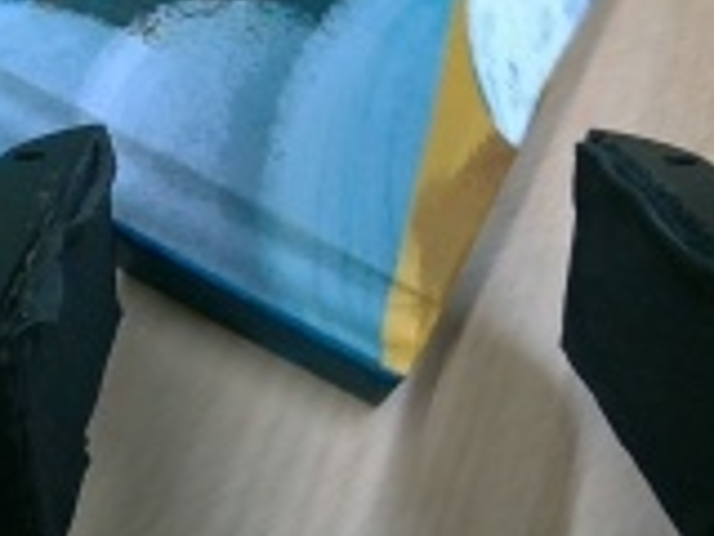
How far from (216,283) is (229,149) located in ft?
0.060

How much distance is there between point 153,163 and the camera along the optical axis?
0.349ft

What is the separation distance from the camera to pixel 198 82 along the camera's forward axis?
0.120 m

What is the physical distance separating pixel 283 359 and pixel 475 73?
0.047 m

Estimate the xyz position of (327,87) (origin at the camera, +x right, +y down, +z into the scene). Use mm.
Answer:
(-4, -23, 123)

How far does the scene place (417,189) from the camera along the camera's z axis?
0.119 metres

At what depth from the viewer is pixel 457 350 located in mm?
116

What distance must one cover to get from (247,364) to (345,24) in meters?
0.048

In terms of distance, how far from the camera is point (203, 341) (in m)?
0.110

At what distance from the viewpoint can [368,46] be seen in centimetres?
12.7

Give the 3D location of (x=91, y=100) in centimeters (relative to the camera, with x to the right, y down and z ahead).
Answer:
(-3.0, -1.9, 10.8)

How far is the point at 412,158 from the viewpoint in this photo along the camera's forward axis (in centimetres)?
12.1

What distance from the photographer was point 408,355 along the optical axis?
0.357 ft

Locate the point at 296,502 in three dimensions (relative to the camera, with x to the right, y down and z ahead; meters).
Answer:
(-0.007, 0.025, 0.104)

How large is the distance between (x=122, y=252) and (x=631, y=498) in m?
0.063

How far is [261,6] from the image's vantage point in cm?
12.7
